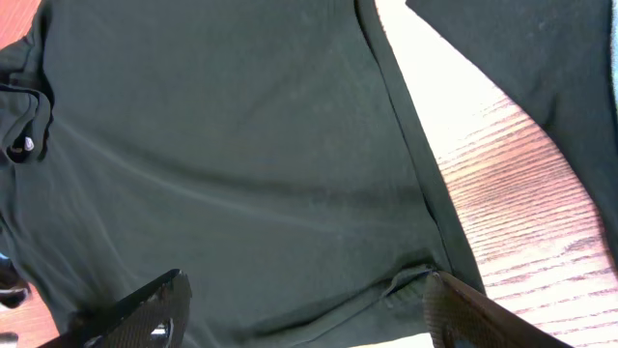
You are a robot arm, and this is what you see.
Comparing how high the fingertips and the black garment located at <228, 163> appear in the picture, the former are lower.
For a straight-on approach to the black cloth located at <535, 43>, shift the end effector 122 mm right and 65 mm up.
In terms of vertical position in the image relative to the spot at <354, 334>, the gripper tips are further up.
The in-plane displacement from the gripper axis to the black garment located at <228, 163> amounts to 71 mm left and 38 mm down.
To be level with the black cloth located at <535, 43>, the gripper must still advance 109 mm.
